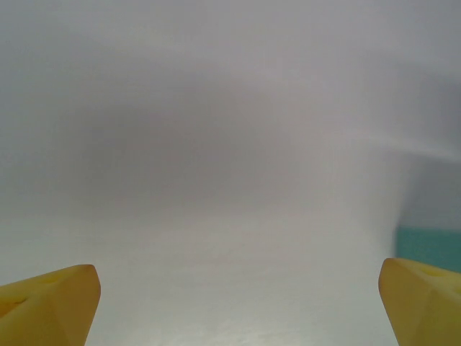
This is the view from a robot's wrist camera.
> how far is the box at pixel (x=432, y=247) off the gripper centerline, left or right, in centimeters? Use a full sentence.
The side-to-side move that centers the gripper on the box at pixel (x=432, y=247) is 18.6 cm to the right.
> What's the along-axis gap between the gripper tips and the box at pixel (x=432, y=247), in centimeters? Use a full sentence.
The approach depth from the fingertips to the box at pixel (x=432, y=247) is about 13.8 cm.
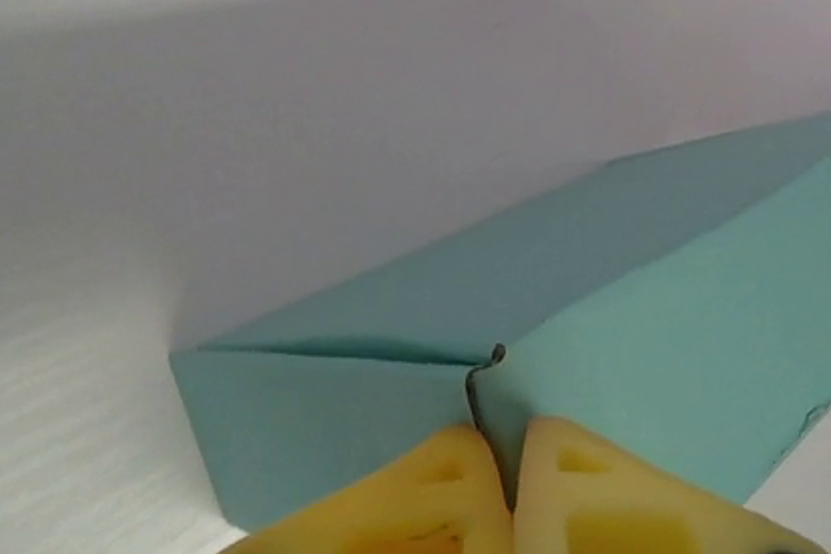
> how far is the paper box at pixel (x=713, y=304) off the gripper centerline, left or right, in centimeters? Use a full sentence.
The side-to-side move that centers the gripper on the paper box at pixel (x=713, y=304) is 3.3 cm to the right.
> What's the along-axis gap between the gripper tips and the paper box at pixel (x=713, y=304), in centimeters? Use a full sentence.
The approach depth from the fingertips to the paper box at pixel (x=713, y=304) is about 3.2 cm.
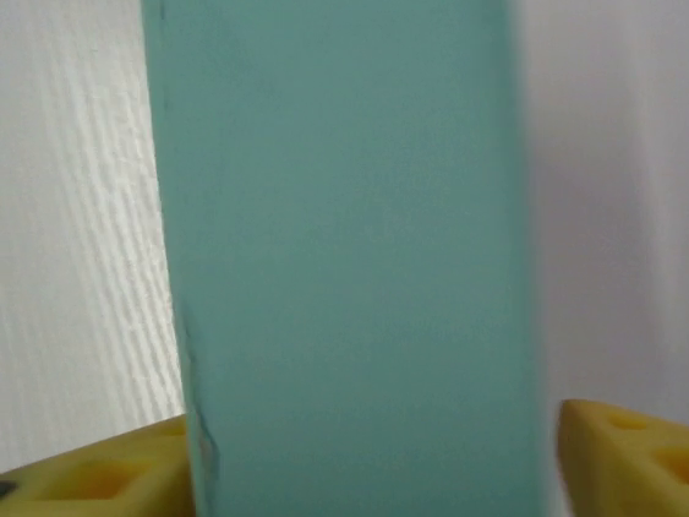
> how far is the box at pixel (x=344, y=233) off the gripper centerline, left or right, in centimeters? Use a full sentence.
The side-to-side move that centers the gripper on the box at pixel (x=344, y=233) is 0.7 cm to the left.
